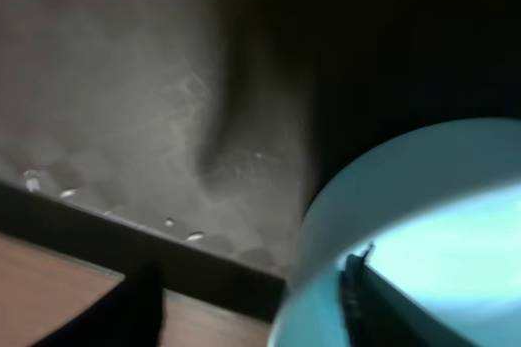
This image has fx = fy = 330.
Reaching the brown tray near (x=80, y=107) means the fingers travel 54 mm left, 45 mm up and 31 mm forward.
